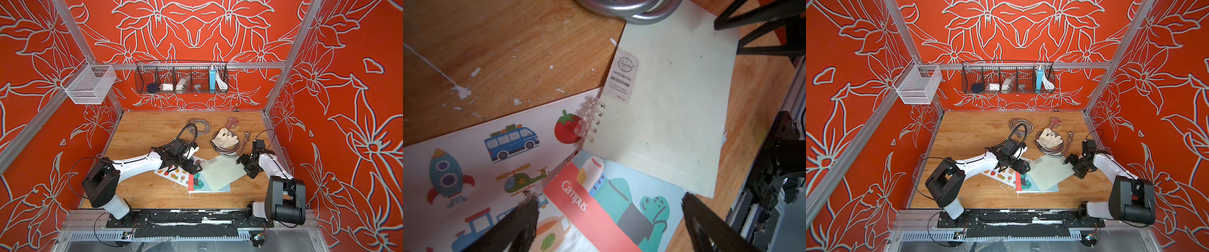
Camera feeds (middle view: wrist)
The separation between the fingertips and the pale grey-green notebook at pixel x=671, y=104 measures 15.1cm.
